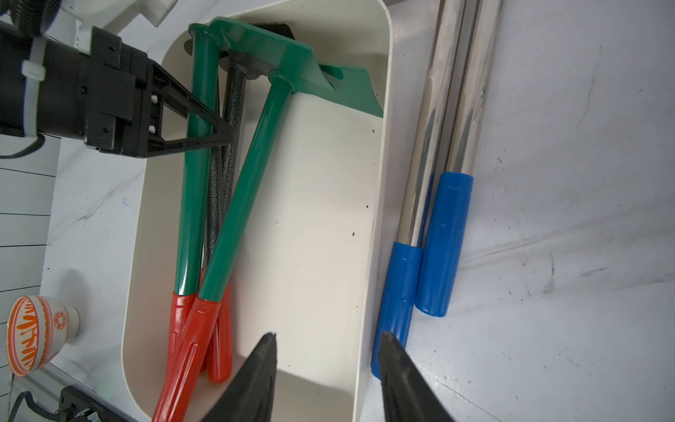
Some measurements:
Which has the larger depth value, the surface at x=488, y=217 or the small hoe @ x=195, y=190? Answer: the small hoe @ x=195, y=190
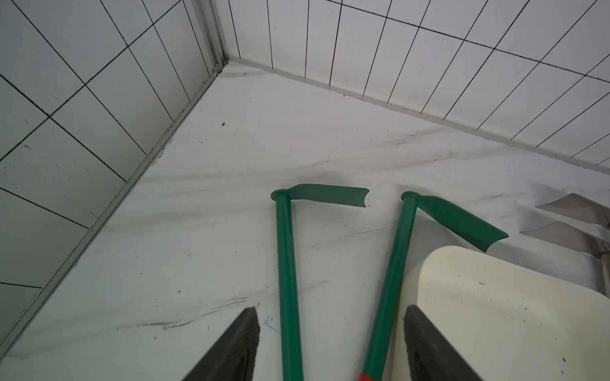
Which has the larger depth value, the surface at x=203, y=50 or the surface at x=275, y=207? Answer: the surface at x=203, y=50
